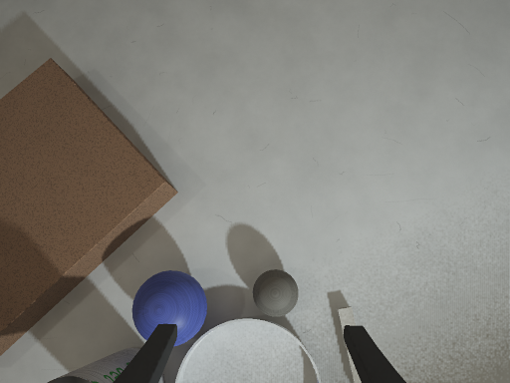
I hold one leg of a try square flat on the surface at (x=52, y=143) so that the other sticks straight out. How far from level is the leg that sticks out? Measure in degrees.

90

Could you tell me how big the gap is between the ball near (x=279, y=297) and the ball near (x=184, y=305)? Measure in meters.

0.04

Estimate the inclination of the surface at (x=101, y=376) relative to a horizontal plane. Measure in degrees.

90

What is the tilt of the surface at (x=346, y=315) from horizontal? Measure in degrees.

1

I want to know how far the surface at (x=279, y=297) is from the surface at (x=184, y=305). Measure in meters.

0.08

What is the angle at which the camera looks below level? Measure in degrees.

76

